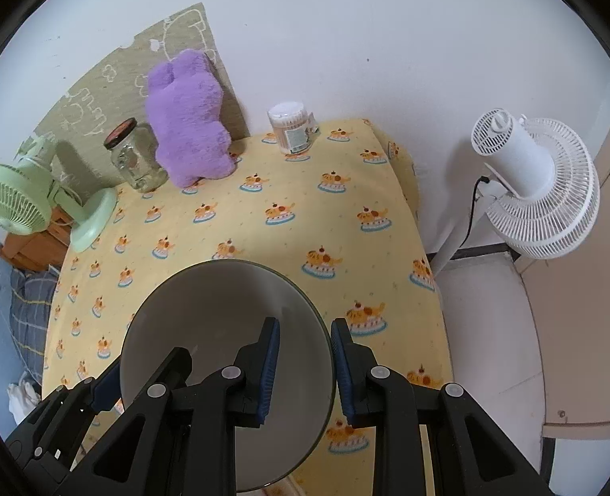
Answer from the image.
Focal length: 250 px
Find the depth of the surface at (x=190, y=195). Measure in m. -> 0.364
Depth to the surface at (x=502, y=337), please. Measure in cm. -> 75.3
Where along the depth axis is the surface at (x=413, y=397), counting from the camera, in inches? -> 2.3
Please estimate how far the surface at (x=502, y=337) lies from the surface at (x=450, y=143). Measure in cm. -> 86.6
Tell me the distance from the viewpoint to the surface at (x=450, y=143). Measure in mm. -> 446
